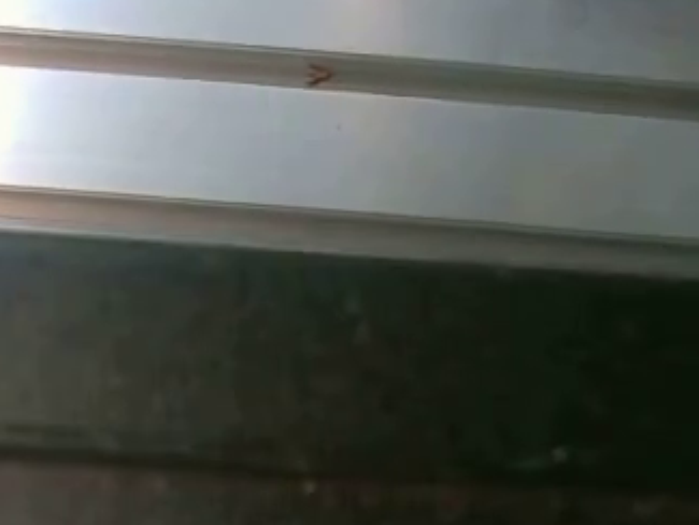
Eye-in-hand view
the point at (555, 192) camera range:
213 millimeters.
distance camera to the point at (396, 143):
214 millimeters.
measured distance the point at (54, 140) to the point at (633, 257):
146 millimeters.
